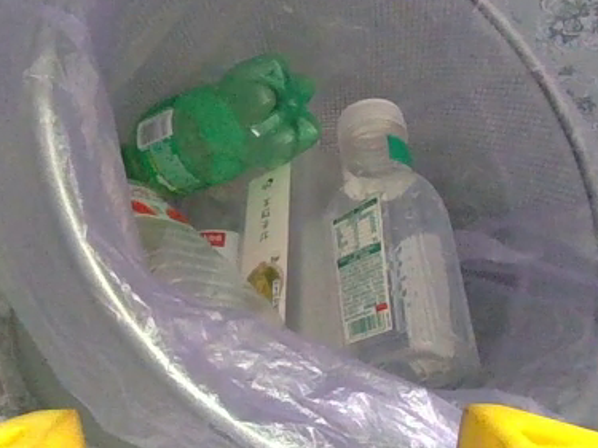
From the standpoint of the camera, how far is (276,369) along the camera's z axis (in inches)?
7.51

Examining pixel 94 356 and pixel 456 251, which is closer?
pixel 94 356

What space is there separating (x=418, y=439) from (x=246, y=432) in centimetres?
5.8

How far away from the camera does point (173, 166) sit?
367 millimetres

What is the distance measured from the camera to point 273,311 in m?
0.321

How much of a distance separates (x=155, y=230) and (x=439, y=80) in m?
0.178

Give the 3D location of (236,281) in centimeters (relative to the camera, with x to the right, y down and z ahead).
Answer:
(-3.4, 3.1, 34.3)

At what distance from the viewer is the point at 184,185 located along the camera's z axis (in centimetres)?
37.8

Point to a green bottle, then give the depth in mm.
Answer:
(220, 126), 342 mm

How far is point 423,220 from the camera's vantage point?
1.053 feet

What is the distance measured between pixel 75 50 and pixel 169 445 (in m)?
0.124

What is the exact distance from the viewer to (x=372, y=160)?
351 millimetres

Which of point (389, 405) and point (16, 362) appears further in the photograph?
point (16, 362)

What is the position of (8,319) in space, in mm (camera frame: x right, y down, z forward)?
(-197, 65, 413)

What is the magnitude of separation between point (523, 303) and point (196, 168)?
0.625ft

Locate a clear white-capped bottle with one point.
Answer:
(388, 252)

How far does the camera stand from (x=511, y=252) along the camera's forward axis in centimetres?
31.9

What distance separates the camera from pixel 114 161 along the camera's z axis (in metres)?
0.199

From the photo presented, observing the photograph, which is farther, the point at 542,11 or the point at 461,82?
the point at 542,11
